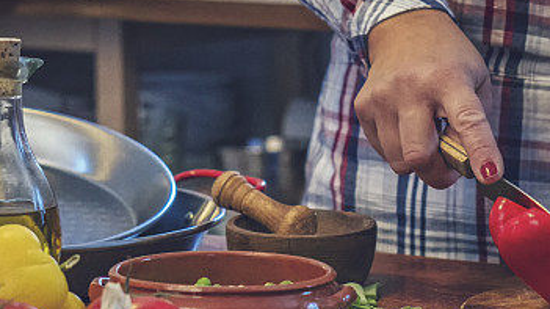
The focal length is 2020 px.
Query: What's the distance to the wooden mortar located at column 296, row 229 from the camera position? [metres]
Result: I'd say 1.54 m.
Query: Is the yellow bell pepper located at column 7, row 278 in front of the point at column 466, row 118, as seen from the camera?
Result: yes
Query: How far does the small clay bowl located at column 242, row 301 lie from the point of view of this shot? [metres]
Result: Its depth is about 1.34 m.
